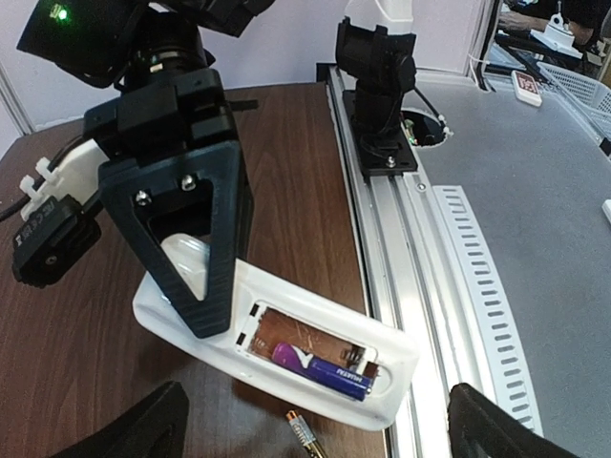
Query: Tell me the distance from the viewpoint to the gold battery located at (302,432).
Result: approx. 200 millimetres
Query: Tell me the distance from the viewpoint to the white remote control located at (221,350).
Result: approx. 125 millimetres
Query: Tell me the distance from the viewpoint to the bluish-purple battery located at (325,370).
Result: approx. 121 millimetres
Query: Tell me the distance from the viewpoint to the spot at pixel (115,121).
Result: approx. 109 millimetres
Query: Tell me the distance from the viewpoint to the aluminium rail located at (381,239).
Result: approx. 310 millimetres
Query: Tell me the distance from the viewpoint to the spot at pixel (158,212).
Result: approx. 132 millimetres
